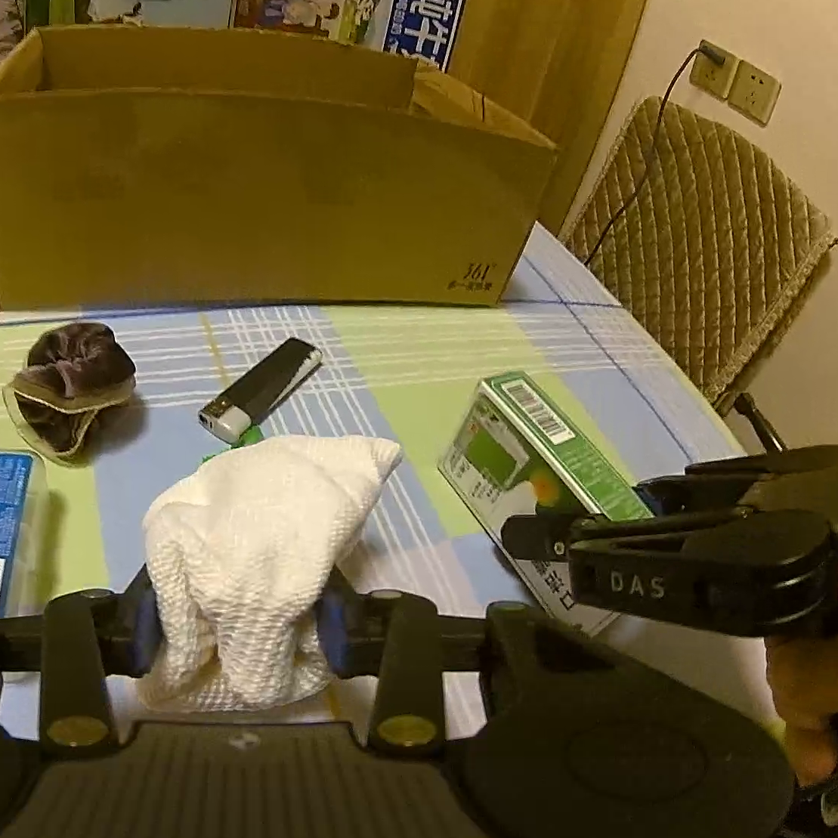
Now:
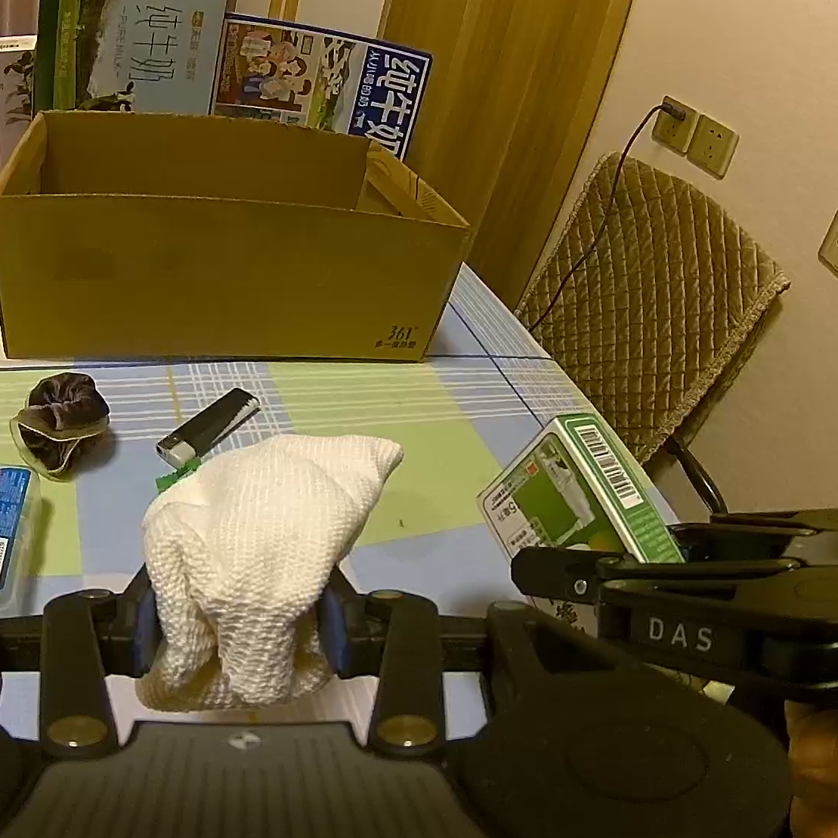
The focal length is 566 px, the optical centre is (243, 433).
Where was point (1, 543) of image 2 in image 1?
out of view
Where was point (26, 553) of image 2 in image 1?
[32, 574]
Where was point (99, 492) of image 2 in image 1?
[125, 477]
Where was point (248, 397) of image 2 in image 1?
[309, 349]
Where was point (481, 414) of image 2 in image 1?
[569, 368]
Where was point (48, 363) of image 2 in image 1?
[51, 314]
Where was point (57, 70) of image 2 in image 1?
out of view
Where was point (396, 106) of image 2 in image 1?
[431, 35]
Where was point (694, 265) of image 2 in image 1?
[741, 215]
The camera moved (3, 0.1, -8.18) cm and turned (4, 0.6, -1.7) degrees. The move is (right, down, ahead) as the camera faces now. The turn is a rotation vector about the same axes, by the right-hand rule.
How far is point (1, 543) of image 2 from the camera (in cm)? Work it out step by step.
In image 1: out of view, so can't triangulate
Estimated depth: about 24.7 cm
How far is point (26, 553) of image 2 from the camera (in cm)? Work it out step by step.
In image 1: (32, 574)
Lens distortion: too large to triangulate
Estimated depth: about 28.0 cm
